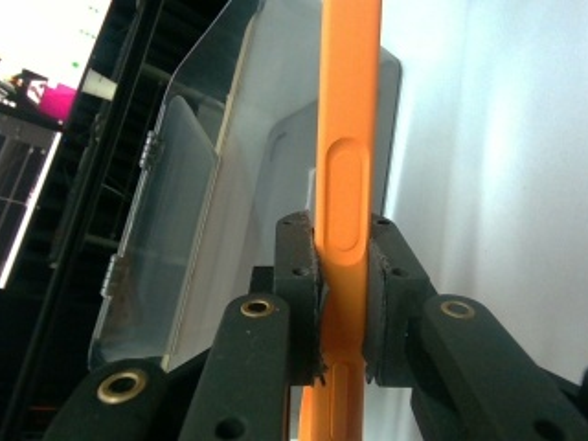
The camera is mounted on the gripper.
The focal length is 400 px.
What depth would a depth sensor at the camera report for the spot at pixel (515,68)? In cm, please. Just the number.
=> 17.9
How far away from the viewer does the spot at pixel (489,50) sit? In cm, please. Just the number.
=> 19.3
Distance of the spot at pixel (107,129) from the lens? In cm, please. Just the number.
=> 107.9
